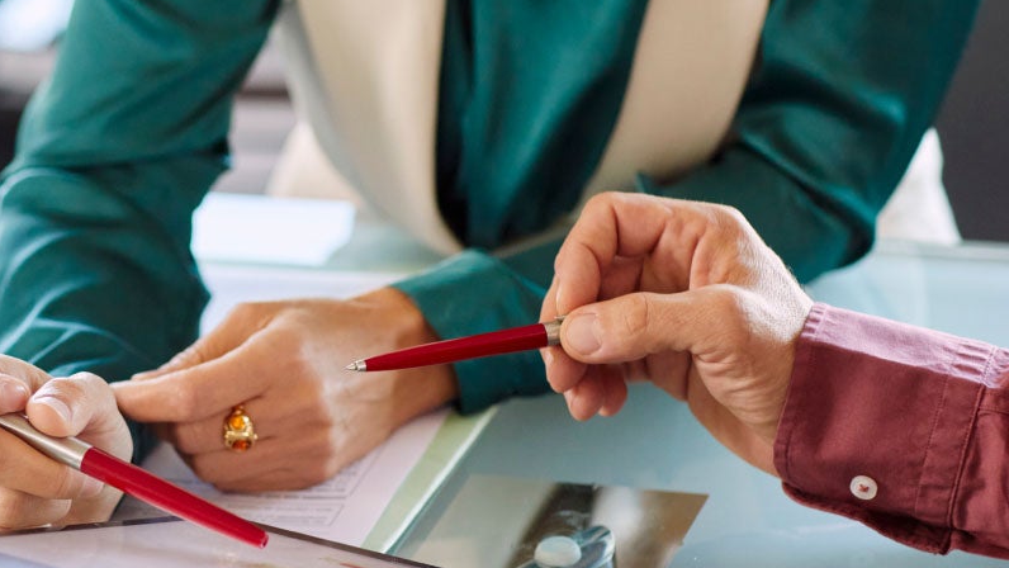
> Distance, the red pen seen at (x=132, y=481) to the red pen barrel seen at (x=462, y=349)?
15.7 cm
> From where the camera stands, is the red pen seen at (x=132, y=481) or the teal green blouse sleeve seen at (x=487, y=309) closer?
the red pen
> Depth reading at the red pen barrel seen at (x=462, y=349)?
95.8 cm
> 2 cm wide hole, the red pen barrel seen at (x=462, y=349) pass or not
yes
